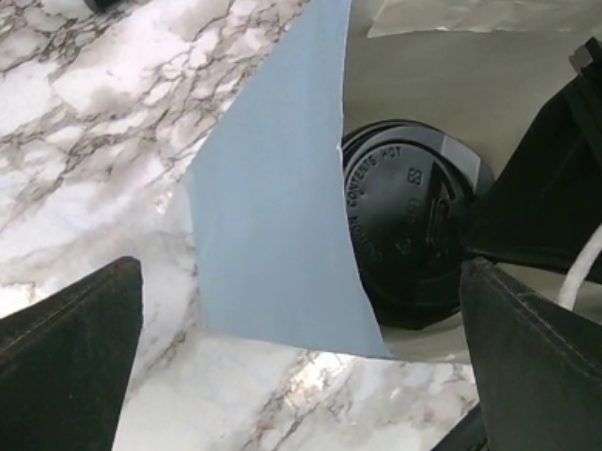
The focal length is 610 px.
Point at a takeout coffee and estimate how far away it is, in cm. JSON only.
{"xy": [408, 227], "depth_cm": 25.2}
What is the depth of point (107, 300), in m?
0.125
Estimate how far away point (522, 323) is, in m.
0.104
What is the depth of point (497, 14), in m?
0.233
